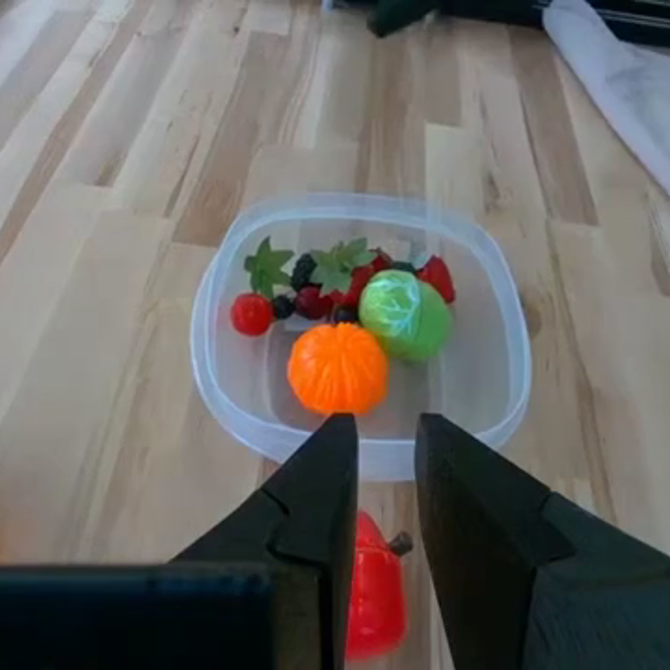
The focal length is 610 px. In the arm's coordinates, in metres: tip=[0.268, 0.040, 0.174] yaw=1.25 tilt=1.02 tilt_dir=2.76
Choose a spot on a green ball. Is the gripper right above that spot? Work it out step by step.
Green ball: pixel (406, 311)
Going straight down, the gripper lands at: (323, 660)
Gap right in the image ~ 0.037 m
Gap up in the image ~ 0.157 m
Image right, in the arm's axes = (cos(yaw), sin(yaw)) = (cos(1.25), sin(1.25)) = (0.315, 0.949)
Image up, in the arm's axes = (-sin(yaw), cos(yaw)) = (-0.949, 0.315)
Move = gap right * image right + gap up * image up = 0.037 * (0.315, 0.949) + 0.157 * (-0.949, 0.315) = (-0.137, 0.085) m
New position = tip + move = (0.268, 0.040) + (-0.137, 0.085) = (0.131, 0.125) m
Distance to move = sqrt((-0.137)**2 + 0.085**2) = 0.161 m
Lined up (within 0.02 m)? 0.161 >= 0.02, so no
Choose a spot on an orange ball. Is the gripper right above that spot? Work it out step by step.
Orange ball: pixel (337, 369)
Going straight down, the gripper lands at: (323, 660)
Gap right in the image ~ 0.002 m
Gap up in the image ~ 0.125 m
Image right, in the arm's axes = (cos(yaw), sin(yaw)) = (cos(1.25), sin(1.25)) = (0.315, 0.949)
Image up, in the arm's axes = (-sin(yaw), cos(yaw)) = (-0.949, 0.315)
Move = gap right * image right + gap up * image up = 0.002 * (0.315, 0.949) + 0.125 * (-0.949, 0.315) = (-0.118, 0.041) m
New position = tip + move = (0.268, 0.040) + (-0.118, 0.041) = (0.150, 0.081) m
Distance to move = sqrt((-0.118)**2 + 0.041**2) = 0.125 m
Lined up (within 0.02 m)? 0.125 >= 0.02, so no
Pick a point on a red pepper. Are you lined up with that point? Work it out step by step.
Red pepper: pixel (371, 577)
Going straight down, the gripper lands at: (323, 660)
Gap right in the image ~ 0.016 m
Gap up in the image ~ 0.023 m
Image right, in the arm's axes = (cos(yaw), sin(yaw)) = (cos(1.25), sin(1.25)) = (0.315, 0.949)
Image up, in the arm's axes = (-sin(yaw), cos(yaw)) = (-0.949, 0.315)
Move = gap right * image right + gap up * image up = 0.016 * (0.315, 0.949) + 0.023 * (-0.949, 0.315) = (-0.017, 0.022) m
New position = tip + move = (0.268, 0.040) + (-0.017, 0.022) = (0.251, 0.062) m
Distance to move = sqrt((-0.017)**2 + 0.022**2) = 0.028 m
Lined up (within 0.02 m)? 0.028 >= 0.02, so no
